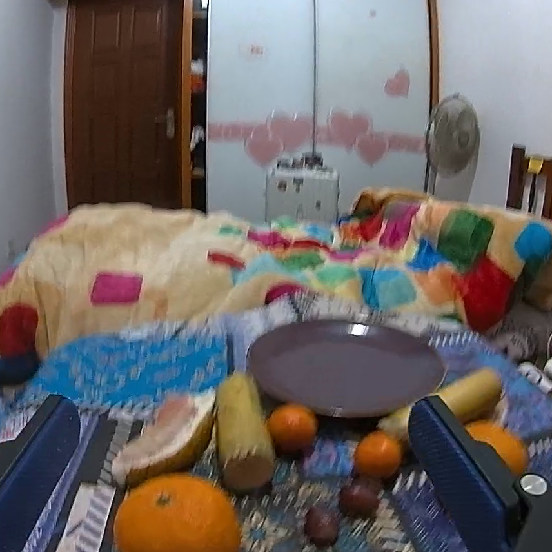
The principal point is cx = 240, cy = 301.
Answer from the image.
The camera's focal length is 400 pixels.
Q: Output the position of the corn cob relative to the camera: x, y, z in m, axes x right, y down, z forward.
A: (-0.002, 0.100, 0.246)
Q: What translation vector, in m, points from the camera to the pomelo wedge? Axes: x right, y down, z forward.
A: (-0.056, 0.111, 0.260)
